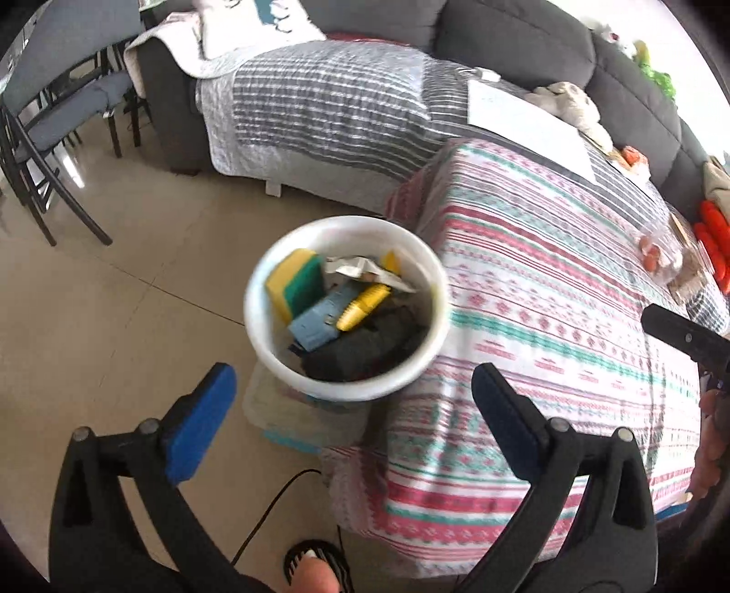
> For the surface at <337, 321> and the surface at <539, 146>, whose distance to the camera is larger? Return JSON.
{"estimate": "surface at <539, 146>"}
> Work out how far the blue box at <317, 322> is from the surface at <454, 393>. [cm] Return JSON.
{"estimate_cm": 13.4}
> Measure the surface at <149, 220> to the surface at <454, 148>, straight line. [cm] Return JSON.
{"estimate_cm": 81.5}
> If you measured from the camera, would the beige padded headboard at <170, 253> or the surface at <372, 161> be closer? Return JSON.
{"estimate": null}
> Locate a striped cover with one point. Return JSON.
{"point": [329, 105]}
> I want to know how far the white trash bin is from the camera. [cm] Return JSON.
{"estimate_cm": 21.0}
